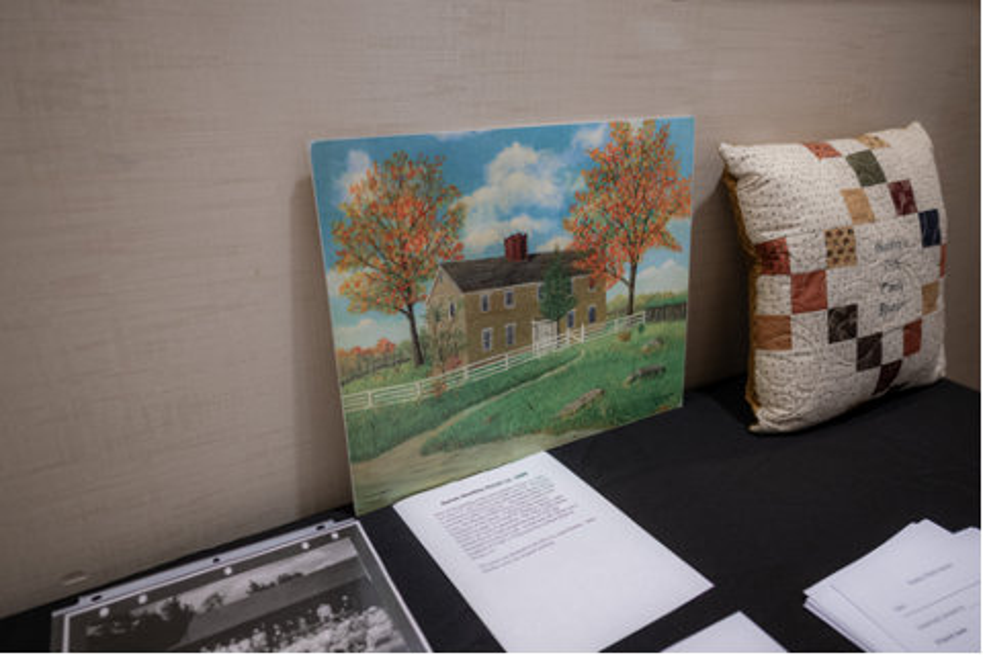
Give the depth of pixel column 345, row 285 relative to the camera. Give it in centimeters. about 88.5 cm
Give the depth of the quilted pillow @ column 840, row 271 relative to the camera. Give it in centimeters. about 106.1 cm
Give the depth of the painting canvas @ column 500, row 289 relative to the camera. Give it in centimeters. about 97.6 cm
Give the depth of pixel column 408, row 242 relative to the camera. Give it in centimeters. about 91.0 cm
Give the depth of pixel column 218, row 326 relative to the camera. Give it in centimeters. about 86.6 cm
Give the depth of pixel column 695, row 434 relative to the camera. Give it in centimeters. about 112.2 cm
